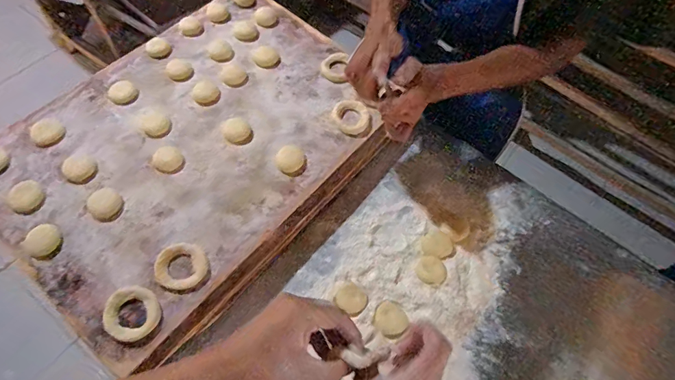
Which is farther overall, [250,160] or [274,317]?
[250,160]

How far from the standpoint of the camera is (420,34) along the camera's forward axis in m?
0.697

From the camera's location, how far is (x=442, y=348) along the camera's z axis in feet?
1.247

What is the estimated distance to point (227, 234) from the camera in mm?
566

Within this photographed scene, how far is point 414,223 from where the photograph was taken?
2.167ft

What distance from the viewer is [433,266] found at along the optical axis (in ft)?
2.020

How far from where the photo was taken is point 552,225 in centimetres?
69.1

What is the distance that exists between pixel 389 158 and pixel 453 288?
241mm

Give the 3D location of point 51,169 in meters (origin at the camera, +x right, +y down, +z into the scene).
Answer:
(-0.424, -0.031, 0.585)

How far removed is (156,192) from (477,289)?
49.9 cm

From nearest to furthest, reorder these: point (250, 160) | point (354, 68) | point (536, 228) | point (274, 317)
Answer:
point (274, 317) → point (354, 68) → point (250, 160) → point (536, 228)

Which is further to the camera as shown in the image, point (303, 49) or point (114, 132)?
point (303, 49)

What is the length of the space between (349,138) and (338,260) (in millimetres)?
196

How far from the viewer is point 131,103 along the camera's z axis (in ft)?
2.141

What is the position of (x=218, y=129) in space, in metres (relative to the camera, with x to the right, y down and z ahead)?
(-0.192, -0.097, 0.644)

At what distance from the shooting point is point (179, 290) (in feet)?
1.722

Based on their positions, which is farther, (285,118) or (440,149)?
(440,149)

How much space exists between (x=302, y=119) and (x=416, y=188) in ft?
0.744

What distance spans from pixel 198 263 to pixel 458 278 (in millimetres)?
377

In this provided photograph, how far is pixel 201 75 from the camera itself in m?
0.689

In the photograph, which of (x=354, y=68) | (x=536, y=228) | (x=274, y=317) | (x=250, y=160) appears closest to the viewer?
(x=274, y=317)

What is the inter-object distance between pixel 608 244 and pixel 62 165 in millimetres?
871

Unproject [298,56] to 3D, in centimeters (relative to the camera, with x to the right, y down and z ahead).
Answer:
(-7.2, -24.4, 72.8)
